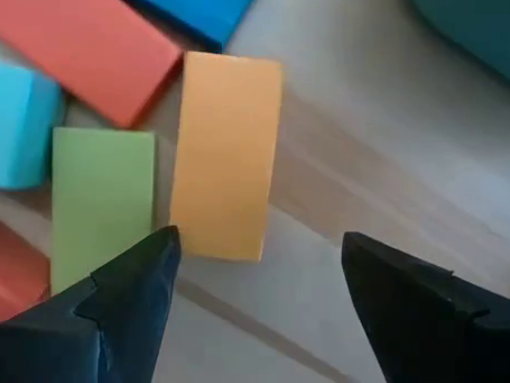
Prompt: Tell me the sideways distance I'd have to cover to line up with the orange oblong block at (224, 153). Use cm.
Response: 1.1 centimeters left

